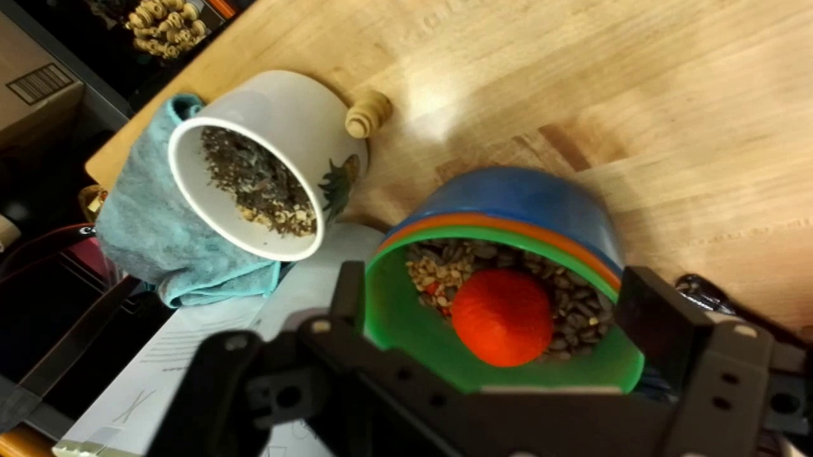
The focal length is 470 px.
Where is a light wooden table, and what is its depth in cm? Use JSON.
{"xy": [698, 139], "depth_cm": 17.3}
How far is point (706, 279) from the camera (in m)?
0.21
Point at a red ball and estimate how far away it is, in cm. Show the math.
Pixel: (502, 317)
Opposite edges: (496, 269), (507, 366)
Size in the image = sqrt((507 - 496)**2 + (366 - 269)**2) = 98 px
True size ~ 4.3 cm
Depth = focal length * true size / size in the image = 470 * 4.3 / 98 = 20.6 cm
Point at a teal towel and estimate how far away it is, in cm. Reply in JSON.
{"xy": [165, 209], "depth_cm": 32.0}
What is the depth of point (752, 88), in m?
0.16
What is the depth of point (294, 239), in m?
0.24
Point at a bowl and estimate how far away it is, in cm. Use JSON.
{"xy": [407, 336], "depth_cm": 23.4}
